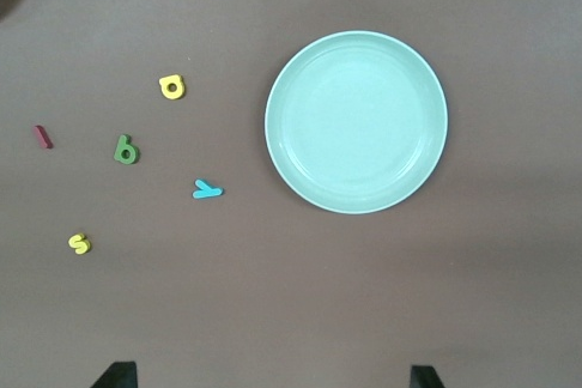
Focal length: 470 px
Prompt: To slide the yellow letter @ 170,86 away from the centre of the photo, which side of it should I push, left or right?
Response: right

Prompt: If you crop this photo a little at a time from the bottom edge, which of the dark green letter @ 125,150 or the yellow letter @ 170,86 gets cut off first?
Response: the dark green letter

